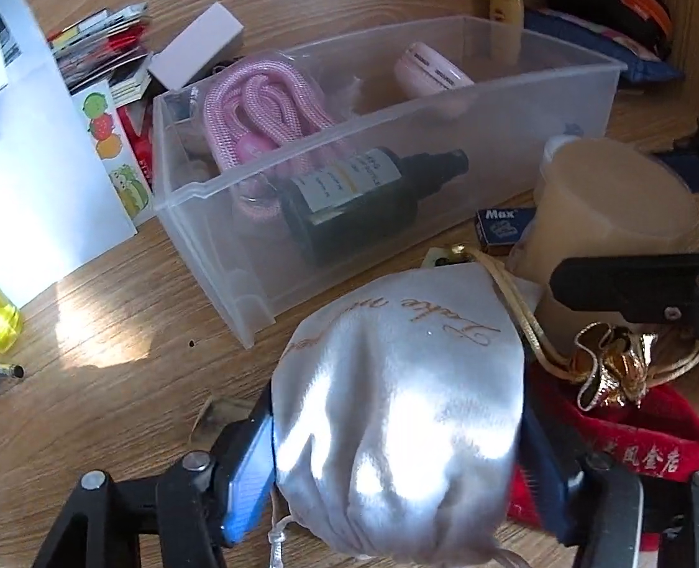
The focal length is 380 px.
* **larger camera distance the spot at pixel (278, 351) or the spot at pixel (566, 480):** spot at pixel (278, 351)
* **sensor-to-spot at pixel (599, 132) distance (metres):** 0.194
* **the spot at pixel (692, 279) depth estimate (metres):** 0.066
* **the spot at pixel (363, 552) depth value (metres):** 0.081
